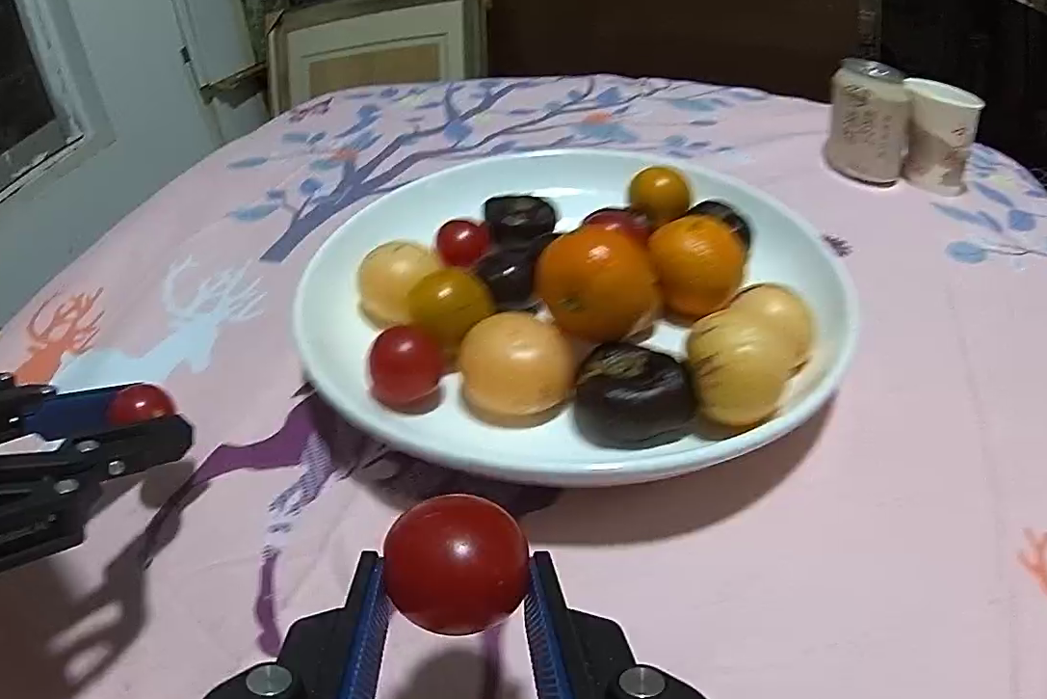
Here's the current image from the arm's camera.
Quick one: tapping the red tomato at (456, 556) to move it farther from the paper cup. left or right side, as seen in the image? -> Right
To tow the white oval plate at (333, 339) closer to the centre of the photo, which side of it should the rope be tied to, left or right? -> Right
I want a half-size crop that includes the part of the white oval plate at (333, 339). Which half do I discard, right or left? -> Right
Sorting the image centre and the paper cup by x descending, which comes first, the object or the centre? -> The object
